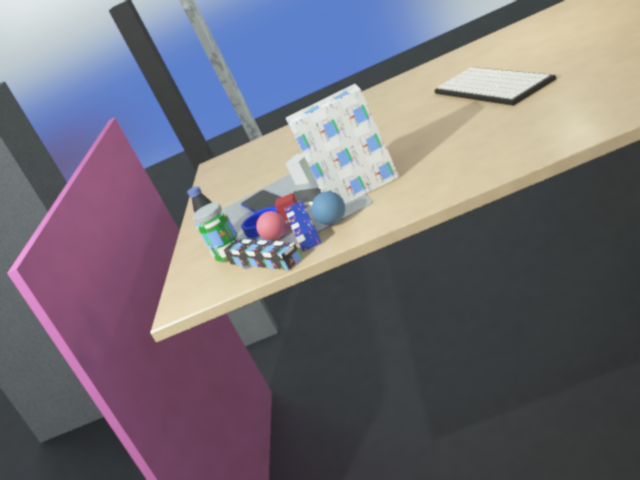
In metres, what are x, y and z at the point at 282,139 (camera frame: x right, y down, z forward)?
(-0.110, -0.295, 2.574)

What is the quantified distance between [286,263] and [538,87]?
2.447ft

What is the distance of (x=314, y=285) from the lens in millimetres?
3683

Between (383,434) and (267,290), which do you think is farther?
(383,434)

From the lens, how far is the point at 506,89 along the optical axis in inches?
81.44

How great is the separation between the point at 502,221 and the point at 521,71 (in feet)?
4.375

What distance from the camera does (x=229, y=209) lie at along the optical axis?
2227mm

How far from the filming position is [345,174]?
1.900 m

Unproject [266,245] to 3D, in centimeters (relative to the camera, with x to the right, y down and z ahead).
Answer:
(-11.0, 1.1, 180.6)

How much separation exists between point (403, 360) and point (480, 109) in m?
1.099

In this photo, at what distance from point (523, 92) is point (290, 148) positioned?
0.716 metres

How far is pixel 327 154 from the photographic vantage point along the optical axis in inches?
73.93

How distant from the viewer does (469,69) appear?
2.324 metres

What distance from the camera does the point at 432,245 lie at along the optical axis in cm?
353.5

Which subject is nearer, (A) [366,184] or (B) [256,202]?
(A) [366,184]

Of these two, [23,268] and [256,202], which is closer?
[23,268]

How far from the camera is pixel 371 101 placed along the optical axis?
2519mm
